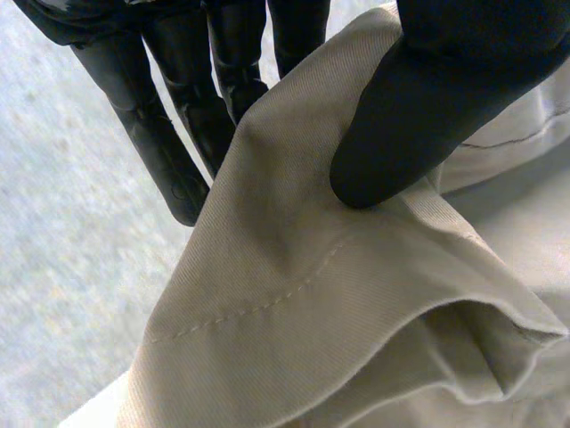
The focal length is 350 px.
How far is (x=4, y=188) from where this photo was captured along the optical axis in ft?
1.811

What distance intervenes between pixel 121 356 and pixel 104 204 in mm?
284

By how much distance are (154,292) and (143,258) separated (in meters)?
0.071

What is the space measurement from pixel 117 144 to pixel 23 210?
183 mm

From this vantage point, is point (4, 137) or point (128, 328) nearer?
point (4, 137)

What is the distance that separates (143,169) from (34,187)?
17.4cm

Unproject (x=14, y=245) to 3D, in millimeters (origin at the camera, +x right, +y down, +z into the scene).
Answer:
(-439, 46, 560)

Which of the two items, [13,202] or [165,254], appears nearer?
[13,202]

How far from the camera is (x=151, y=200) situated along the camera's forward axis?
66.3cm

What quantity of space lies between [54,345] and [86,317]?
63 mm

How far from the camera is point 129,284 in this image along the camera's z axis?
64.9cm

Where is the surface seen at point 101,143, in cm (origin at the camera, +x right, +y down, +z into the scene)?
(-32.8, -13.1, 61.6)

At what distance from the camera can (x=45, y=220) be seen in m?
0.580

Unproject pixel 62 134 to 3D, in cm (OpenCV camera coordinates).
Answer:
(-37.8, -14.0, 58.7)

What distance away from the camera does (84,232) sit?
0.609 m

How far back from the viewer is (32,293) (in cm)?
57.5

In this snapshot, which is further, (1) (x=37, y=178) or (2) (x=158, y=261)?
(2) (x=158, y=261)

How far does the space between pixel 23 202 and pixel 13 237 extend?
58 millimetres

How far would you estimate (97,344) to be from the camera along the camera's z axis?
0.627 metres

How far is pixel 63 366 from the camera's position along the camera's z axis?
0.602 meters

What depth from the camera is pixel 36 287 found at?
57.7cm
